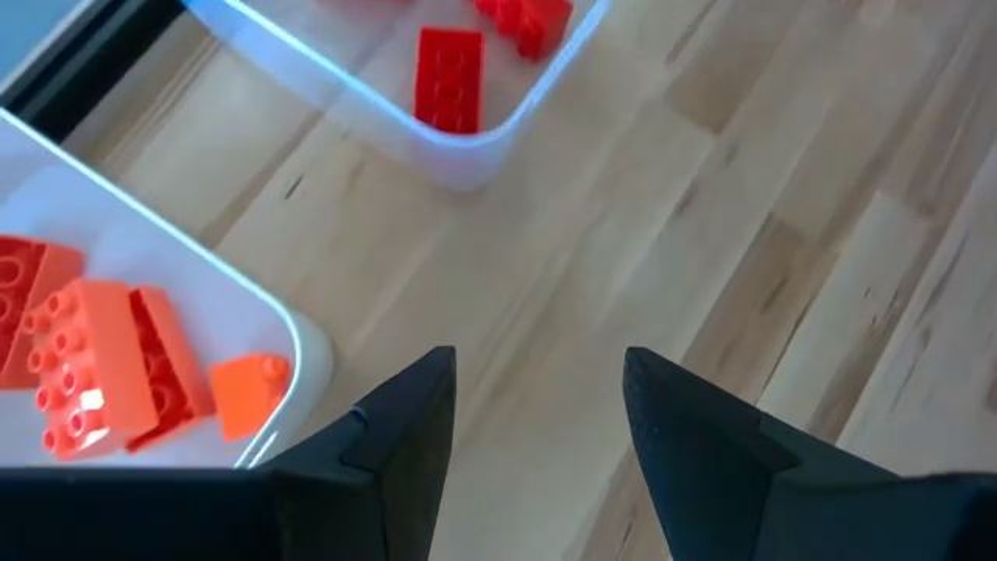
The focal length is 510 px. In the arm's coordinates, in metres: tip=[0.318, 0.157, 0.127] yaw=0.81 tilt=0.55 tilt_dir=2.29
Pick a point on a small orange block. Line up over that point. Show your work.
Small orange block: pixel (251, 379)
Spot straight below the gripper: (509, 381)
Offset right in the picture ≈ -0.105 m
Offset up in the picture ≈ 0.000 m
Picture right, in the arm's axes = (cos(yaw), sin(yaw)) = (cos(0.81), sin(0.81)) = (0.689, 0.724)
Picture up, in the arm's axes = (-sin(yaw), cos(yaw)) = (-0.724, 0.689)
Move = offset right * picture right + offset up * picture up = -0.105 * (0.689, 0.724) + 0.000 * (-0.724, 0.689) = (-0.072, -0.076) m
Goal = tip + move = (0.318, 0.157) + (-0.072, -0.076) = (0.246, 0.081) m
Length of the move = sqrt((-0.072)^2 + (-0.076)^2) = 0.105 m
Lined up already (within 0.02 m)? 0.105 >= 0.02, so no
